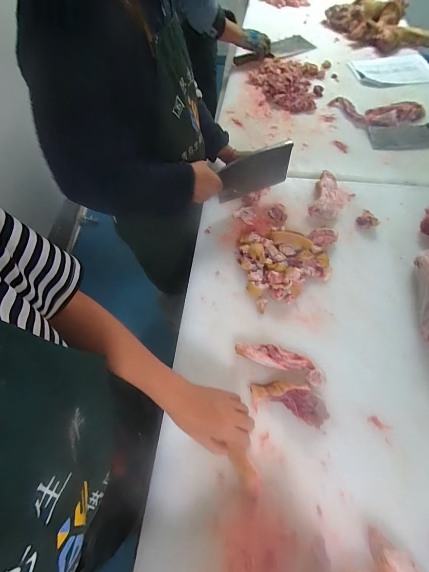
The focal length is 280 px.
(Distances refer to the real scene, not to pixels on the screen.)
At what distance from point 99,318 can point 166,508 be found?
0.310 metres

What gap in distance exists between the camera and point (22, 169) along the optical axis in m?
0.611

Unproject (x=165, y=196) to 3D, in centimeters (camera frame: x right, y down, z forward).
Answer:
(-10.9, -20.2, 63.6)

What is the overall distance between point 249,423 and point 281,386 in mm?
97

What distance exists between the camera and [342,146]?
0.859 m

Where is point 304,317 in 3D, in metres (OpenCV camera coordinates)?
(0.201, 0.071, 0.628)

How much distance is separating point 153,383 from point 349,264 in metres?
0.529

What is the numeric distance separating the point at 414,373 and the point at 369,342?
3.79 inches

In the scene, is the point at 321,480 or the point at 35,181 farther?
the point at 35,181

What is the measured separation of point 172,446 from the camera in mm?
462

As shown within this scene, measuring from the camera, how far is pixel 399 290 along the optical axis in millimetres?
643

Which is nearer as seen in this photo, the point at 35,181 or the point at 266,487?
the point at 266,487

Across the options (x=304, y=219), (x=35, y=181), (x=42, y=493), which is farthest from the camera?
(x=304, y=219)

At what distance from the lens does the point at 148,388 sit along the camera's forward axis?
0.452 metres

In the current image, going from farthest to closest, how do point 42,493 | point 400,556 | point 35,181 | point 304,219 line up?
point 304,219
point 35,181
point 400,556
point 42,493

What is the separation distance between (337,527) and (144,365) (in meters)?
0.396

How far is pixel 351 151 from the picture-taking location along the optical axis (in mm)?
862

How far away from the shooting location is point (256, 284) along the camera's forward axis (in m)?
0.655

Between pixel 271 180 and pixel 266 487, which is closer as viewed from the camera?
pixel 266 487

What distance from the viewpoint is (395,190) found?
78.8cm

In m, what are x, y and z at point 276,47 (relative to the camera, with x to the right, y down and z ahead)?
(0.198, -0.760, 0.898)

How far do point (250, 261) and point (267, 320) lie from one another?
147 millimetres

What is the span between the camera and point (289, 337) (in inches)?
24.08
